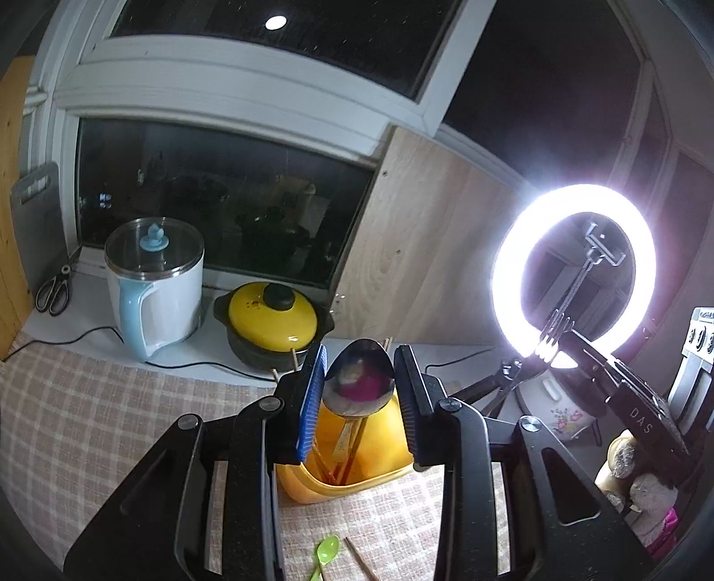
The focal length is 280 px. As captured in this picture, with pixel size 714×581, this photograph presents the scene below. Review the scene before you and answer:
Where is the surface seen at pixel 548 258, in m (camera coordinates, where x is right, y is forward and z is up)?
(0.653, 0.782, 0.089)

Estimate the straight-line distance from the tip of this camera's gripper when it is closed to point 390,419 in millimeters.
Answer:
212

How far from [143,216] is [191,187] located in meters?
0.126

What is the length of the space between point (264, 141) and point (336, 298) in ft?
1.033

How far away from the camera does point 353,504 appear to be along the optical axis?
282 millimetres

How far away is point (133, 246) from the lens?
11.78 inches

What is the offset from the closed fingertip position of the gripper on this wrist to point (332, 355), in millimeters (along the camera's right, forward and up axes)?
(-48, 381, -101)

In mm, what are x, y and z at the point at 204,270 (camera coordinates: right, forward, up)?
(-321, 515, 29)

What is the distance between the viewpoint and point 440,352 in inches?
25.60

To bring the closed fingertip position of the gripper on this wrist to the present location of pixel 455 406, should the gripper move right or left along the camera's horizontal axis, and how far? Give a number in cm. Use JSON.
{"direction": "right", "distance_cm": 3.0}

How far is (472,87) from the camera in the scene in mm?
419

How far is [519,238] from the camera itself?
28.3 cm

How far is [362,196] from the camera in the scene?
1.713 feet

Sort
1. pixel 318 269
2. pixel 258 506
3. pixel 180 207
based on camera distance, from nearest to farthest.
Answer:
pixel 258 506 → pixel 180 207 → pixel 318 269

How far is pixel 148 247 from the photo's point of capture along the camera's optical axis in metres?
0.307

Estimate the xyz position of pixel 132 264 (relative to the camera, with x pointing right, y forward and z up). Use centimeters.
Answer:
(-29.9, 27.6, 2.7)

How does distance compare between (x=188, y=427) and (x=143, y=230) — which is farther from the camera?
(x=143, y=230)

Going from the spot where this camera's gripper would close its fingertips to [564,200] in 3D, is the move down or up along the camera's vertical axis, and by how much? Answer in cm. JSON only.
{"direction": "up", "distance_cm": 13.1}

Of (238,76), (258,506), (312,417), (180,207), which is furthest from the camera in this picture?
(180,207)

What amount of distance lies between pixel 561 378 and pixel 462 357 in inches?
10.79

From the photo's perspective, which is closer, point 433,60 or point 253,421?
point 253,421

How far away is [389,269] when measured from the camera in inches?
20.17

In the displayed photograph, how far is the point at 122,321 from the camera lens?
0.824ft

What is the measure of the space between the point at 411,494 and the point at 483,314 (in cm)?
49.6

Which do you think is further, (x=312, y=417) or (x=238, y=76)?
(x=238, y=76)

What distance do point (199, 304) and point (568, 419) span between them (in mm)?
789

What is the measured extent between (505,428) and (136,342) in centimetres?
39.8
